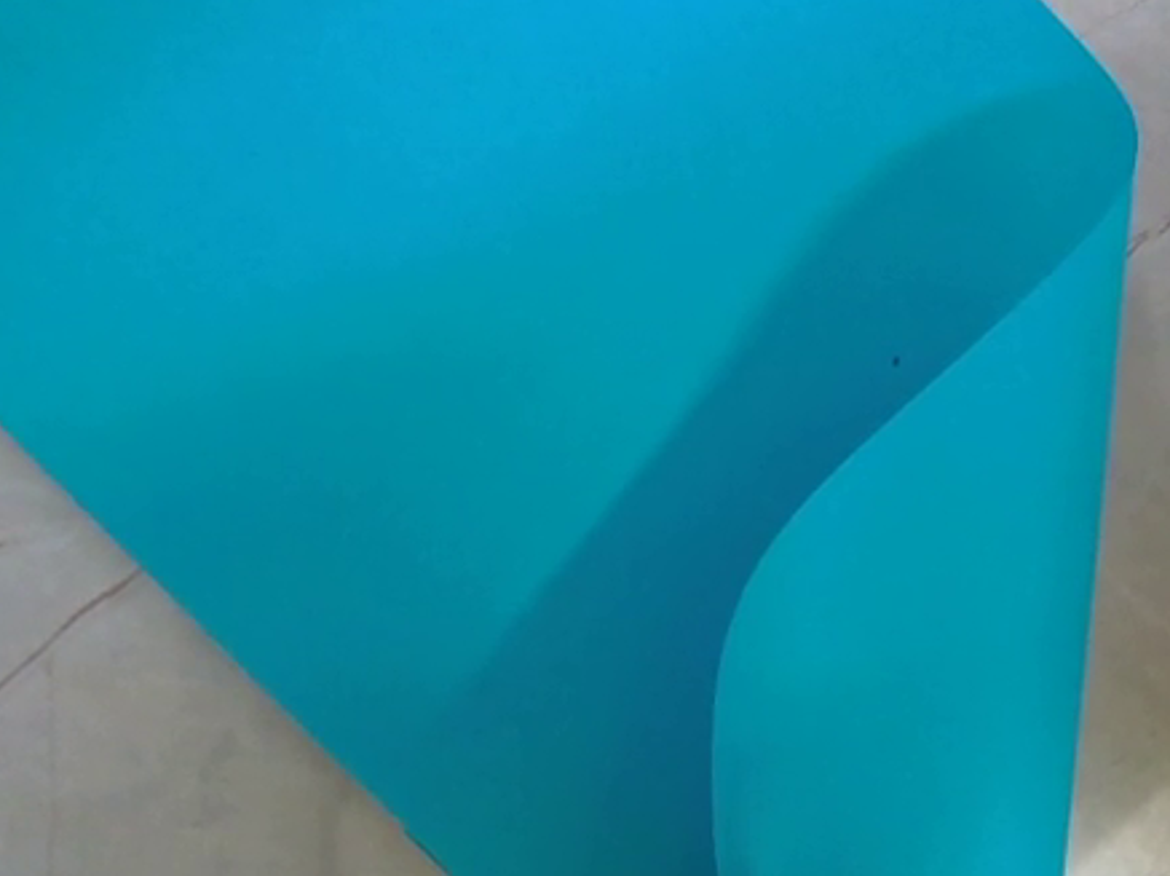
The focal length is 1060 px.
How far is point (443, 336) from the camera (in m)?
0.089
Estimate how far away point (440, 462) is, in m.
0.089
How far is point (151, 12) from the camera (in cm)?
8.0
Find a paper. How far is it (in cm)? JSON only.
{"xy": [576, 341], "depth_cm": 9.3}
